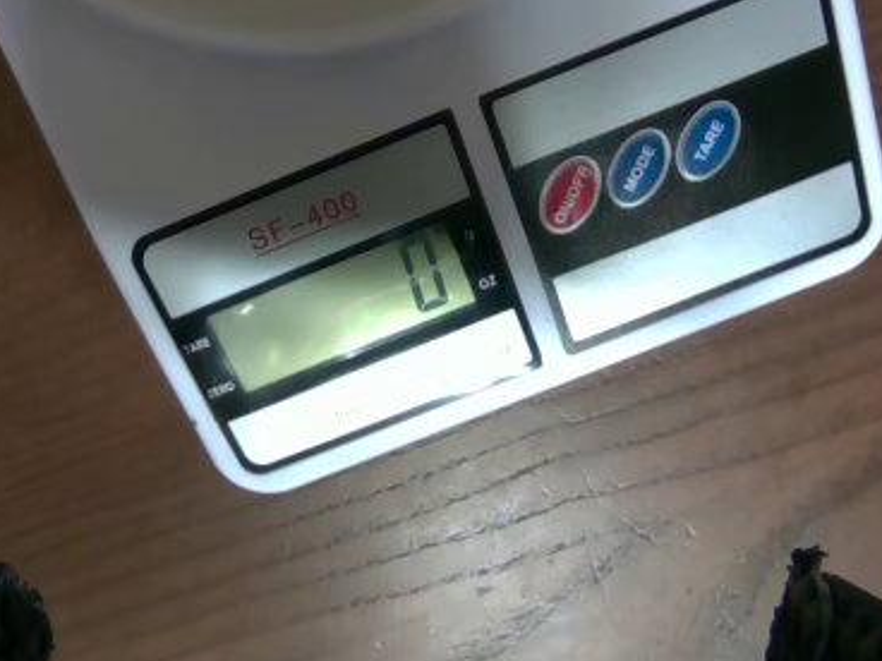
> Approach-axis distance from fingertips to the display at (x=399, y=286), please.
7.6 cm
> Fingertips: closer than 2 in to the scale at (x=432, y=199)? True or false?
false
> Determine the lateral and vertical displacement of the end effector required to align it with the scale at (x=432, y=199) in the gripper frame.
0.5 cm to the right and 3.1 cm up
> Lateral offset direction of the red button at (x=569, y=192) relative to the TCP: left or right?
right
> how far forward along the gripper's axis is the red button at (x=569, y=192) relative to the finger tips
8.0 cm
